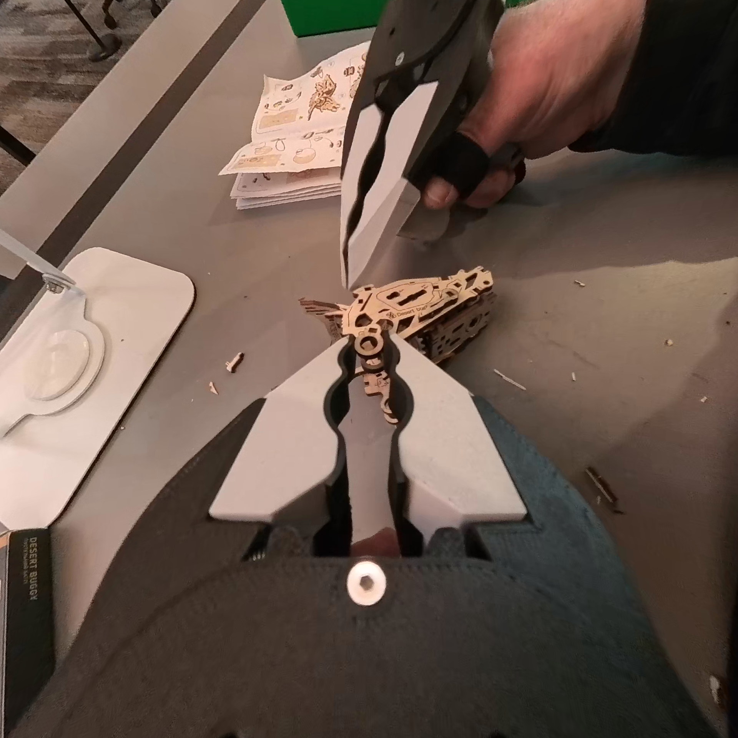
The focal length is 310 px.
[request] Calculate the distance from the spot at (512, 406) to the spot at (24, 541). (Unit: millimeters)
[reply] 327 mm
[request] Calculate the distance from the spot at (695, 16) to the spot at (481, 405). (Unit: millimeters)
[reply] 228 mm
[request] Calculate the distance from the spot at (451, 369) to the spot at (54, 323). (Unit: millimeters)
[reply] 352 mm
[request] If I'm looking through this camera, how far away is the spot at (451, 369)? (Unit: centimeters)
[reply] 20.2 cm
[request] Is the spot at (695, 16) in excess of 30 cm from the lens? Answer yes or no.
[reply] No
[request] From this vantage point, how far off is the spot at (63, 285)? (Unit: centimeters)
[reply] 27.2 cm
